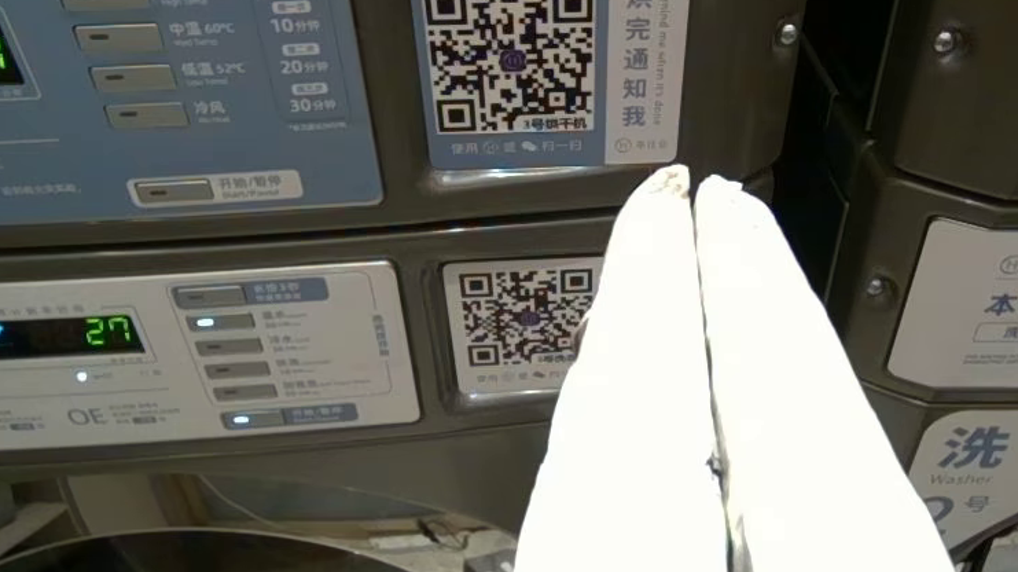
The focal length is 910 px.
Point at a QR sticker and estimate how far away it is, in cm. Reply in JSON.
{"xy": [507, 29], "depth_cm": 32.8}
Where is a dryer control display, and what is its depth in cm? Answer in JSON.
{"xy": [74, 362], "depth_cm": 40.6}
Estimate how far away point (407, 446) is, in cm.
46.6
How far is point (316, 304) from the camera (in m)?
0.395
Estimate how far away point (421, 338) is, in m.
0.420
